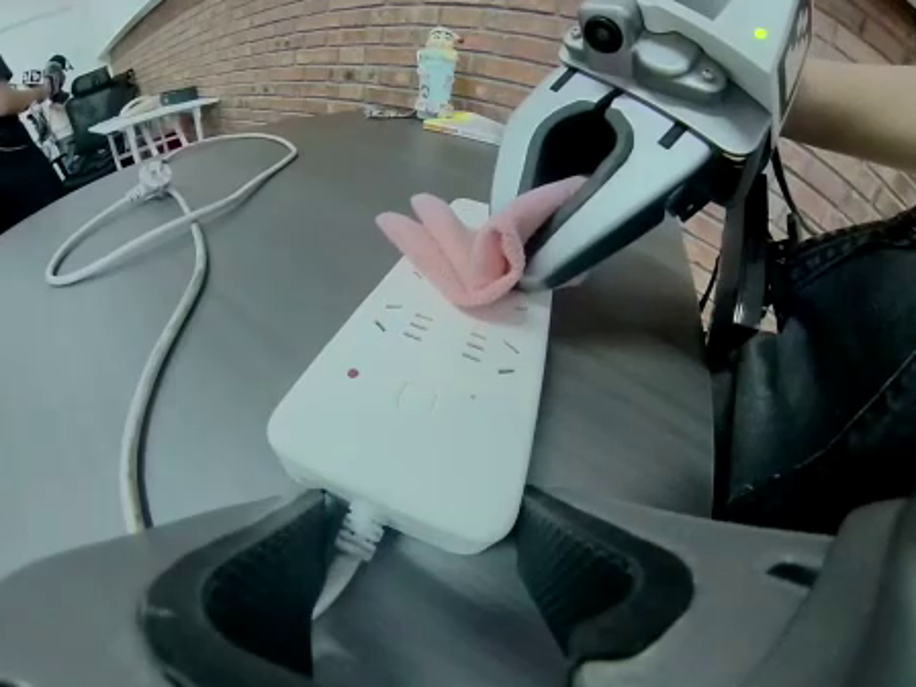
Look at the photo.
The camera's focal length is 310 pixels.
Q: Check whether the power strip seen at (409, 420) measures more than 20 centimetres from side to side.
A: No
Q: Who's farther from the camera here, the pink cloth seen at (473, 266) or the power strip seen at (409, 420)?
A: The pink cloth
